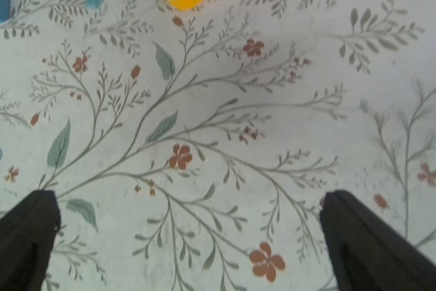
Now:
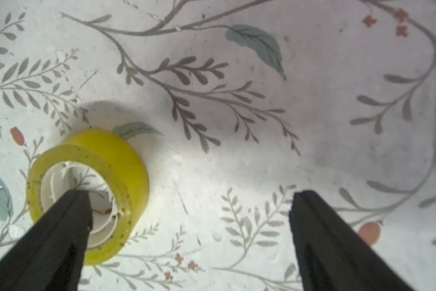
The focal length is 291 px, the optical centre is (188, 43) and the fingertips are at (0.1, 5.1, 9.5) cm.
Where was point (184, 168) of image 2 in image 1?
out of view
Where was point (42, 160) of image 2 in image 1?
out of view
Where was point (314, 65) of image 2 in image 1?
[112, 219]
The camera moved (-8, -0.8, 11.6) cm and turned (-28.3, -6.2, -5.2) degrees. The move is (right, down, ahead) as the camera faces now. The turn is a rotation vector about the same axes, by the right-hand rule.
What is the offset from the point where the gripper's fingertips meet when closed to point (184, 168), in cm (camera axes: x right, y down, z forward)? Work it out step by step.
In image 1: out of view, so can't triangulate
Depth ≈ 12.6 cm
Right of the camera ≈ -0.2 cm
Down from the camera ≈ 5.0 cm
Offset = (right, down, depth) - fingertips = (-0.2, 5.0, 12.6) - (0.1, 5.1, 9.5) = (-0.3, -0.1, 3.1) cm
Would closing now pinch that exact spot? no
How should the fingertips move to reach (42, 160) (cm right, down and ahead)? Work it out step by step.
In image 1: out of view, so can't triangulate
Depth ≈ 12.5 cm
Right of the camera ≈ -6.3 cm
Down from the camera ≈ 4.7 cm
Offset = (right, down, depth) - fingertips = (-6.3, 4.7, 12.5) - (0.1, 5.1, 9.5) = (-6.4, -0.4, 3.0) cm
Would closing now pinch that exact spot? no
